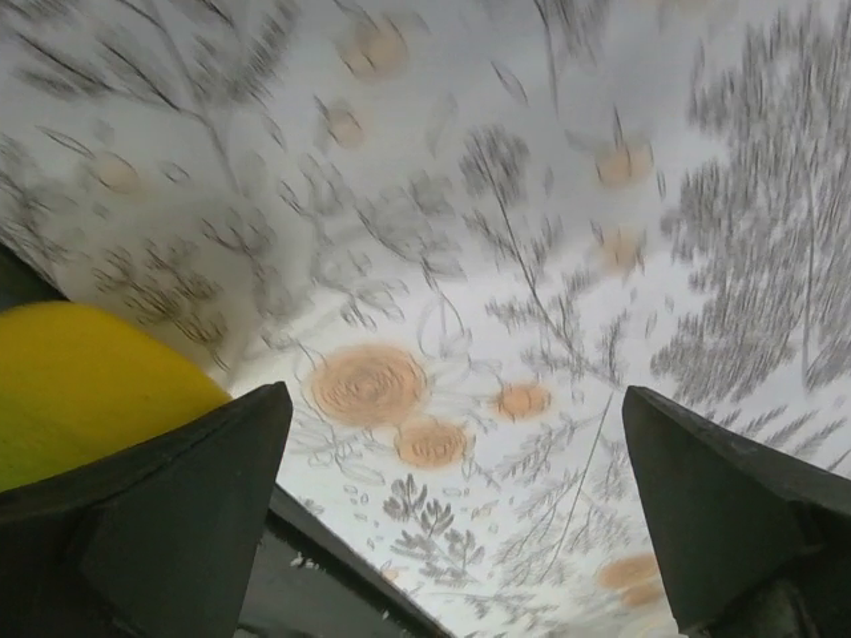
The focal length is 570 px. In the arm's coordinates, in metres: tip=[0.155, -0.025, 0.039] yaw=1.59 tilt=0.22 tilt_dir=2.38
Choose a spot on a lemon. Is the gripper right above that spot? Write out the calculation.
Lemon: at (49, 386)
Spot straight below the gripper: (436, 314)
Error right in the image: about -0.094 m
Error up in the image: about 0.015 m (measured parallel to the ground, though from here the point appears below the landing spot)
Image right, in the arm's axes = (cos(yaw), sin(yaw)) = (cos(1.59), sin(1.59)) = (-0.019, 1.000)
Image up, in the arm's axes = (-sin(yaw), cos(yaw)) = (-1.000, -0.019)
Move = error right * image right + error up * image up = -0.094 * (-0.019, 1.000) + 0.015 * (-1.000, -0.019) = (-0.013, -0.094) m
Goal = tip + move = (0.155, -0.025) + (-0.013, -0.094) = (0.142, -0.119) m
Length of the move = sqrt((-0.013)^2 + (-0.094)^2) = 0.095 m
Lined up (within 0.02 m)? 0.095 >= 0.02, so no
